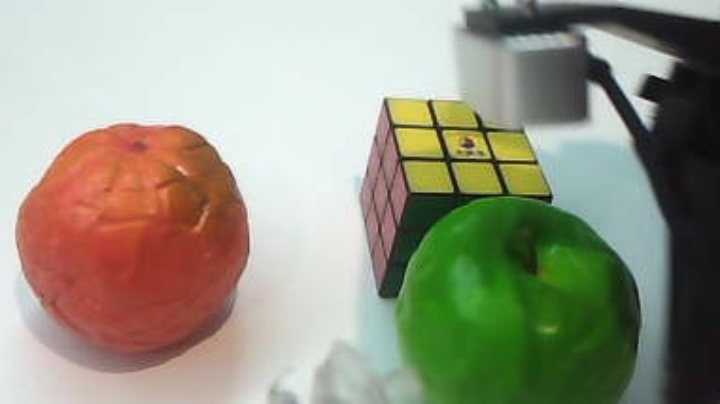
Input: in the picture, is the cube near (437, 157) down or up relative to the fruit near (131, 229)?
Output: Up.
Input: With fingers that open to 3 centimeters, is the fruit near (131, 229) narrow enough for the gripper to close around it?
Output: No.
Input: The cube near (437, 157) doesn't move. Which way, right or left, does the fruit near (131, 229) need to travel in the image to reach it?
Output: Right.
